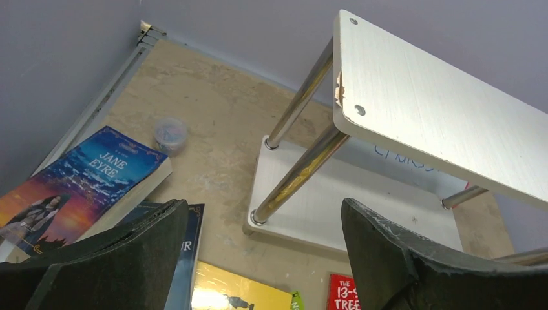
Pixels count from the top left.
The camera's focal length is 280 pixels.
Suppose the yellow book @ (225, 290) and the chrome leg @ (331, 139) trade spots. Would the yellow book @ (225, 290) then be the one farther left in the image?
no
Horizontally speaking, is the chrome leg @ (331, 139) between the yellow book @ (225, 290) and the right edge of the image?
yes
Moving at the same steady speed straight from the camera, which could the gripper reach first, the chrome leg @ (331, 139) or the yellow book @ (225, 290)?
the chrome leg
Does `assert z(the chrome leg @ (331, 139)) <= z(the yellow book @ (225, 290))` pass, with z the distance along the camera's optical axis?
yes
